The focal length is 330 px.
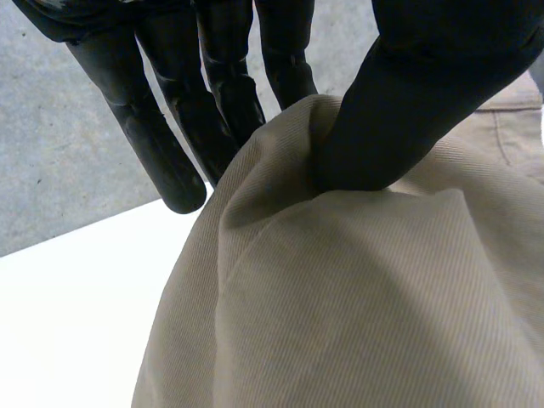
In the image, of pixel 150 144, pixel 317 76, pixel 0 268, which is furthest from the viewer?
pixel 317 76

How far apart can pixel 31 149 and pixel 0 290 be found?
24.4 centimetres

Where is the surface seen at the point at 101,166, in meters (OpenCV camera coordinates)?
(-0.309, -0.074, 0.600)

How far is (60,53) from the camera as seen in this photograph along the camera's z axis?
537mm

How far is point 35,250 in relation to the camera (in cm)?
54.5

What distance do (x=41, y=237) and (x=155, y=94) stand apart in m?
0.325

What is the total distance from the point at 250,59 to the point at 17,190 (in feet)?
1.604

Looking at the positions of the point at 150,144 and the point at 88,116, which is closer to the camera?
the point at 150,144

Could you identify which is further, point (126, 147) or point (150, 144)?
point (126, 147)

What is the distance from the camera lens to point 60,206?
0.583 meters

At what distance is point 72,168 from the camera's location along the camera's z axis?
57.9 cm

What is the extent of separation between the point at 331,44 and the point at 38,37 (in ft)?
1.883

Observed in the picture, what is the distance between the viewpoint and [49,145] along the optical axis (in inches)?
21.90

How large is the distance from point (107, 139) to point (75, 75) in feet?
0.373

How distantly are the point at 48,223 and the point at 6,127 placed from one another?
166 millimetres

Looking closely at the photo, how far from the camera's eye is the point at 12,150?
1.753 ft

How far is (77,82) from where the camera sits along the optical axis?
0.556 metres

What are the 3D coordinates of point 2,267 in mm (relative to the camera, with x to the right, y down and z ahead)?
(-410, 92, 500)

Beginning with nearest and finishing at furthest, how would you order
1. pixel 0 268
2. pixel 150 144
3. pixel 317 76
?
pixel 150 144 → pixel 0 268 → pixel 317 76

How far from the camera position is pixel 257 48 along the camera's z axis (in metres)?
0.689

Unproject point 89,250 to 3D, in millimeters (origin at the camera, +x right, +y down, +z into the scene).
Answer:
(-267, 63, 483)

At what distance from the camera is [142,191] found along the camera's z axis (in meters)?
0.642
